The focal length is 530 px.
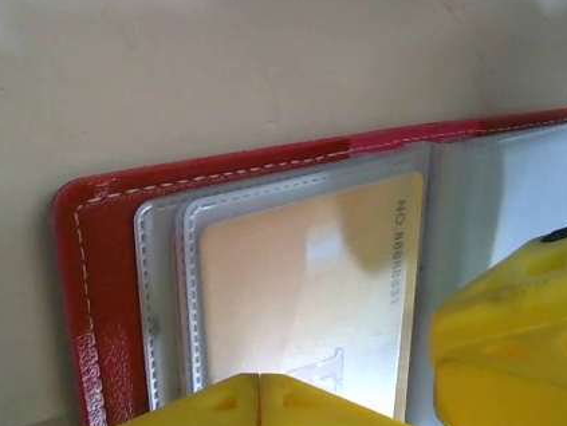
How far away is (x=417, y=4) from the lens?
0.112 meters

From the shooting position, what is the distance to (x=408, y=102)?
0.118 meters

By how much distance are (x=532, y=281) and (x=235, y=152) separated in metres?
0.066

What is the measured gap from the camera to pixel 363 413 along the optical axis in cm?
7.6

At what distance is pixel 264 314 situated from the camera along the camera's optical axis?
98 millimetres

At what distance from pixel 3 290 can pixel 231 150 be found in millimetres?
44

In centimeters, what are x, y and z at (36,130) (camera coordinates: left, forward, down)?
(3.6, 7.4, -1.2)

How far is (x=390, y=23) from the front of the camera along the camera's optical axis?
0.358ft

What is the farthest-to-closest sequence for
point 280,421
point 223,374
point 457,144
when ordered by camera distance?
1. point 457,144
2. point 223,374
3. point 280,421

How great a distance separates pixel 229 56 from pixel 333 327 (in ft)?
0.189

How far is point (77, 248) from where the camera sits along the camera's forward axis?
0.078 meters

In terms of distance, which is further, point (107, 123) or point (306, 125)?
point (306, 125)

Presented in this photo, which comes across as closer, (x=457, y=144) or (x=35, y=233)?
(x=35, y=233)

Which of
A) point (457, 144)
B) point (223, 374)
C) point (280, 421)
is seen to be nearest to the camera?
point (280, 421)

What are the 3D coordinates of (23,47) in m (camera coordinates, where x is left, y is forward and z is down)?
(0.036, 0.070, -0.023)

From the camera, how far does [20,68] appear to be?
0.071 m

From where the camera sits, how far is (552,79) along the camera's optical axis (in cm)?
15.0

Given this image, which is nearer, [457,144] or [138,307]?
[138,307]

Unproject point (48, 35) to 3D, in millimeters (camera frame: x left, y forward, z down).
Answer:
(33, 72, -25)

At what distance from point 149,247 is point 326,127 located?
44mm

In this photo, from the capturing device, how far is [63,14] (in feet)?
0.237

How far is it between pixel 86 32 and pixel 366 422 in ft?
0.223
